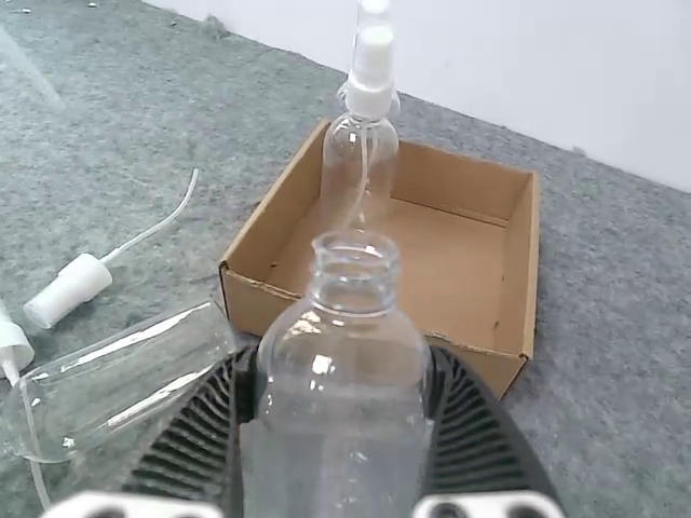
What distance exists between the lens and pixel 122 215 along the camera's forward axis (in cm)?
32.7

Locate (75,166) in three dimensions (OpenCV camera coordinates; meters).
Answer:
(-0.205, -0.068, 0.357)

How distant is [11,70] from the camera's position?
43.9cm

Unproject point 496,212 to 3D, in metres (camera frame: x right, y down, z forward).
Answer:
(0.101, -0.035, 0.351)

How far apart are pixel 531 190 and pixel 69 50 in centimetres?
45.4

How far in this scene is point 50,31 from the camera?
1.633 feet

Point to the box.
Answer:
[282, 300]

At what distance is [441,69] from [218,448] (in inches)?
17.35

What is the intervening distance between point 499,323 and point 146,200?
0.25 m

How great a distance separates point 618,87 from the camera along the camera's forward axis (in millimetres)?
400

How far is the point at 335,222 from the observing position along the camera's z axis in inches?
12.48

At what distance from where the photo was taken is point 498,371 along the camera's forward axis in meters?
0.24

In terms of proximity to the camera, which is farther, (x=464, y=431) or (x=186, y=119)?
(x=186, y=119)

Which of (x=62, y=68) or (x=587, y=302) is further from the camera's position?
(x=62, y=68)

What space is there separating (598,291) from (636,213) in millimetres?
106

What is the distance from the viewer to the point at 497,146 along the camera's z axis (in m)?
0.44

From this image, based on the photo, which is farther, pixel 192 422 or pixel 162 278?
pixel 162 278

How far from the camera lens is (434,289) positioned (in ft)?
1.02
